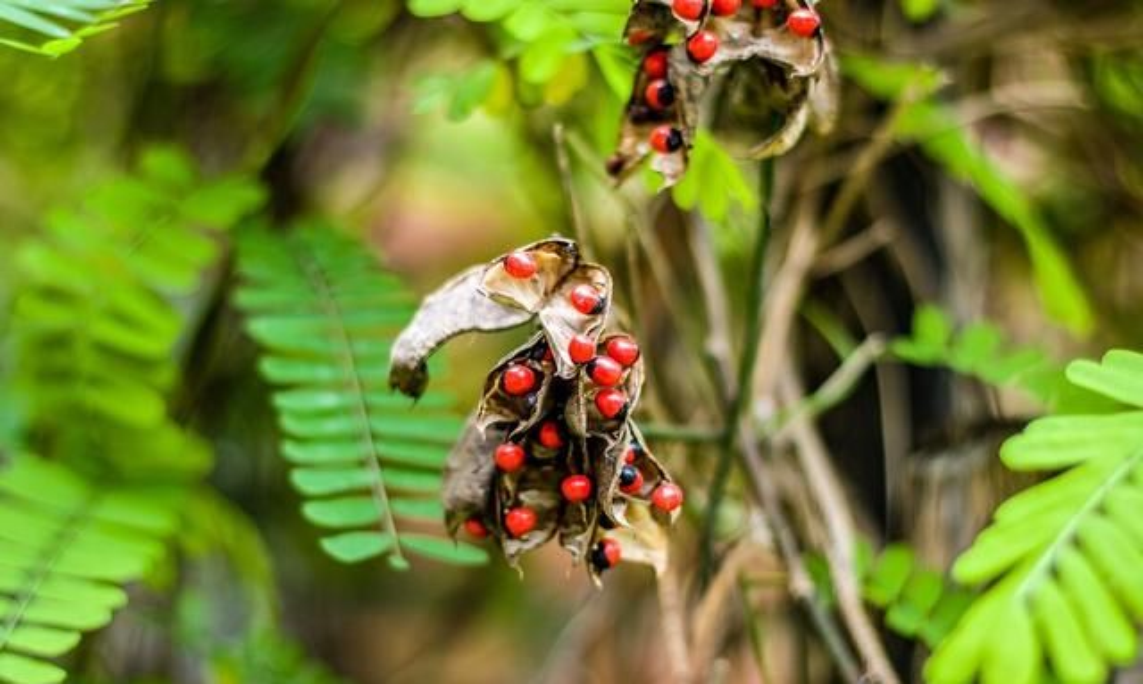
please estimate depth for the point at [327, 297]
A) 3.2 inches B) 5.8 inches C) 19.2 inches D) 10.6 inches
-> C
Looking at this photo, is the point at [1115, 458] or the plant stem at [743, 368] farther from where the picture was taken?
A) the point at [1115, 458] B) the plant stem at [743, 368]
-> B
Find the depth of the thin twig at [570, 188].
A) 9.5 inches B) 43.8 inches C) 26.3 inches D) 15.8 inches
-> D
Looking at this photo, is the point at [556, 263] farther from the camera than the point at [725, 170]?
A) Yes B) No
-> B
